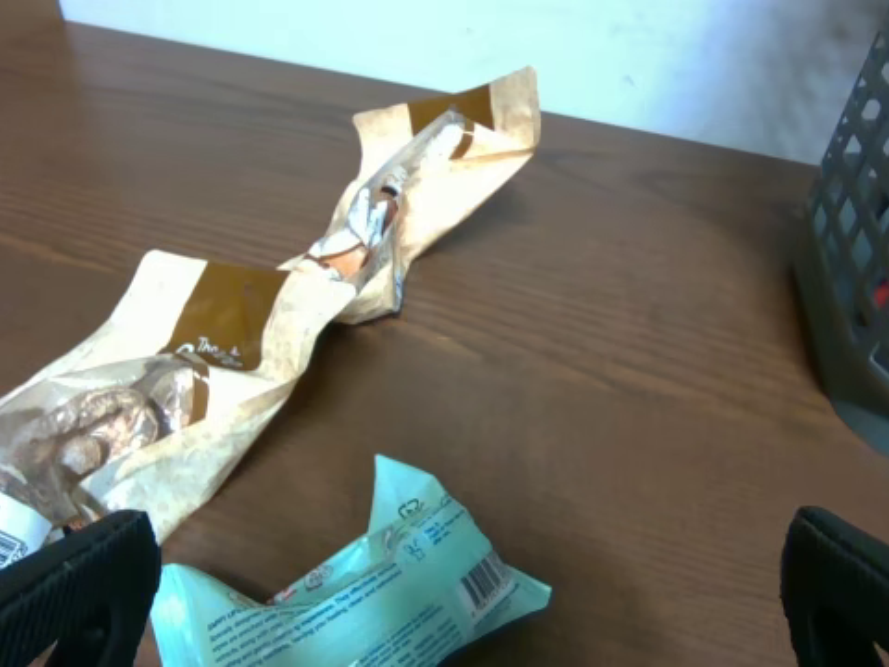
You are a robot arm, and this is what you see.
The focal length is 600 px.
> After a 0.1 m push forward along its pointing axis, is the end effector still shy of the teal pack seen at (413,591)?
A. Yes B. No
B
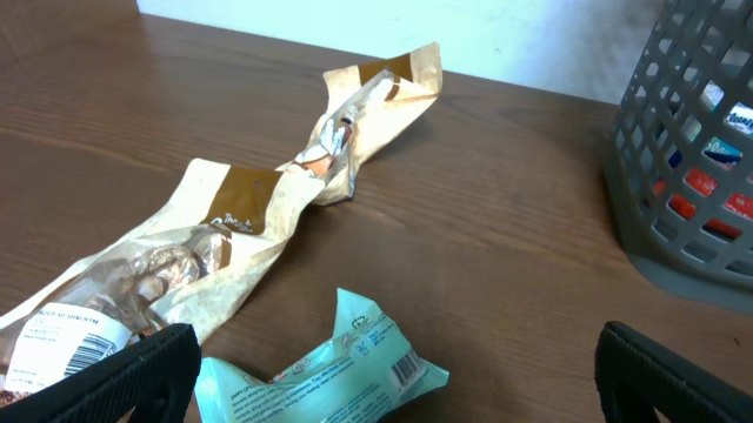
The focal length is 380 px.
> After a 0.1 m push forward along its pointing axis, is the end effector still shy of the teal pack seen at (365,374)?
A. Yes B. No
B
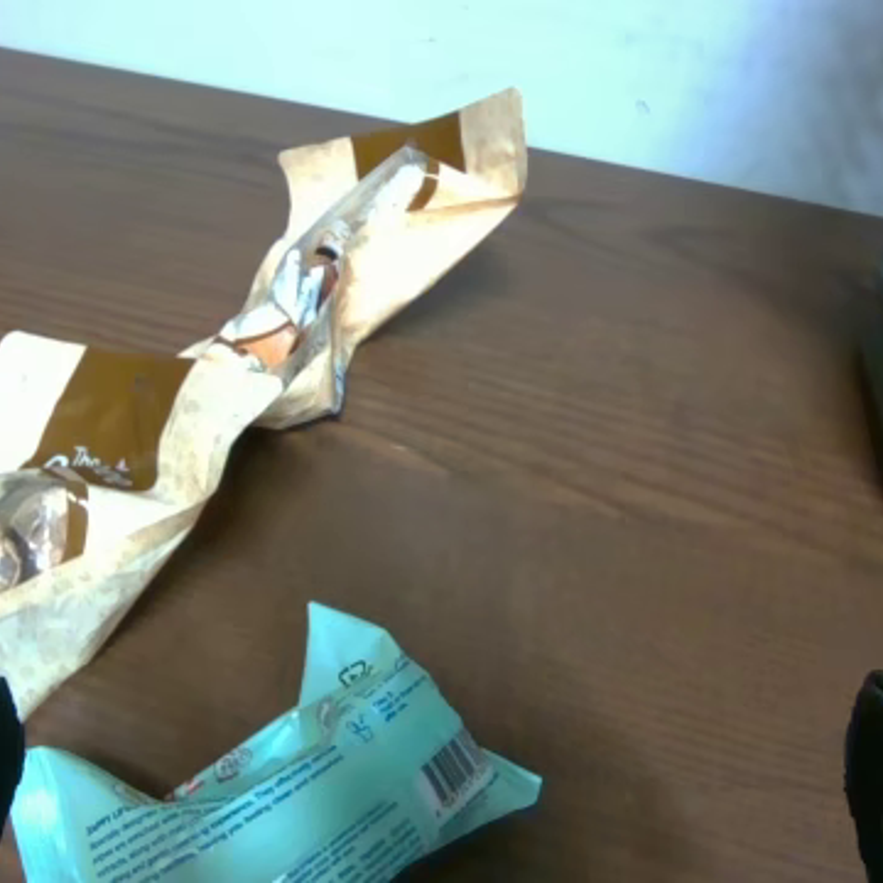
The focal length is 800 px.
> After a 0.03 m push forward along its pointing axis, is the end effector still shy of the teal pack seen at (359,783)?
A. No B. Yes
B
